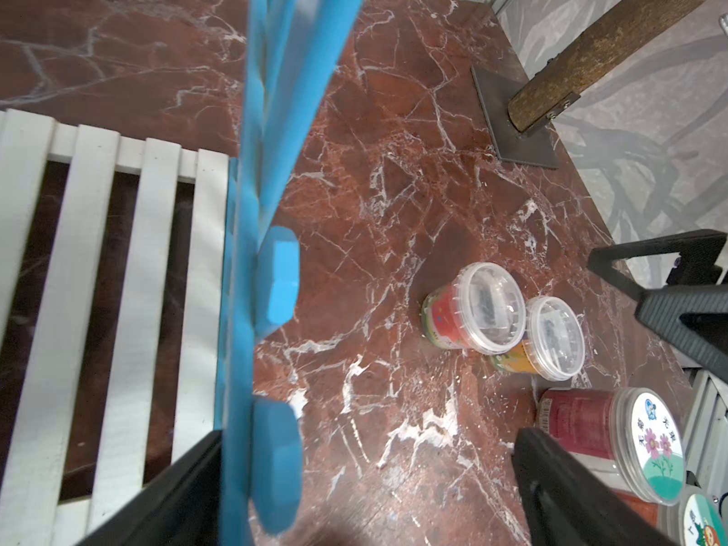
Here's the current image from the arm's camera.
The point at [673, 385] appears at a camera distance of 46 centimetres.
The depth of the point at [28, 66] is 20 centimetres.
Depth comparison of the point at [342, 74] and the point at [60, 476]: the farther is the point at [342, 74].
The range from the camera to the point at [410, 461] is 24 centimetres.
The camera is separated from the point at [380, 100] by 34 centimetres.
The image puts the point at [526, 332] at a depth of 26 centimetres.
